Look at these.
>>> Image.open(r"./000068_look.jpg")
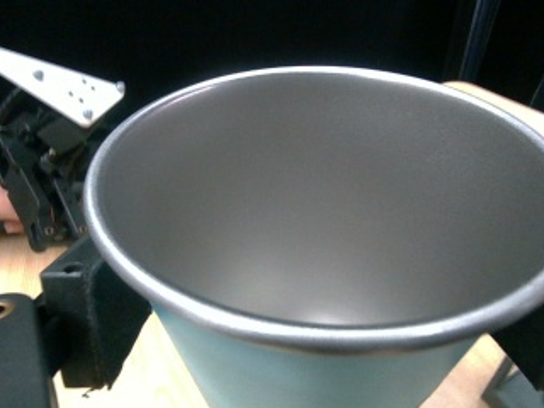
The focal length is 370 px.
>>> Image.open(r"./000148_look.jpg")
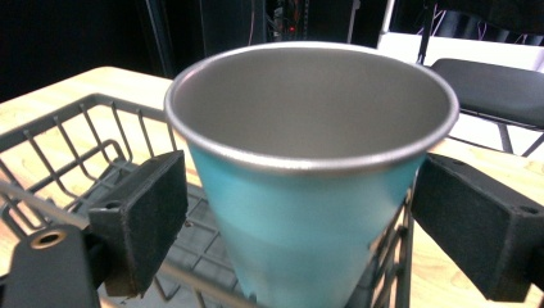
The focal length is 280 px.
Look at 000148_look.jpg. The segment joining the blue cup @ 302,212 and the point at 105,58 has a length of 1487 millimeters.
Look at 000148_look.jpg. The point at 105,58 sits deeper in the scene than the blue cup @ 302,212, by 1196 millimeters.
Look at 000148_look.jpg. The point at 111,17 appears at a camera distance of 1233 millimeters.
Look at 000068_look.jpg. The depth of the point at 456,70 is 1298 millimeters.
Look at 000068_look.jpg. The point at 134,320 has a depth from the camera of 80 millimeters.
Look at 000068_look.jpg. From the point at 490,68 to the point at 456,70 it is 111 millimeters.
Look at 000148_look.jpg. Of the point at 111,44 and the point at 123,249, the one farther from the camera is the point at 111,44.
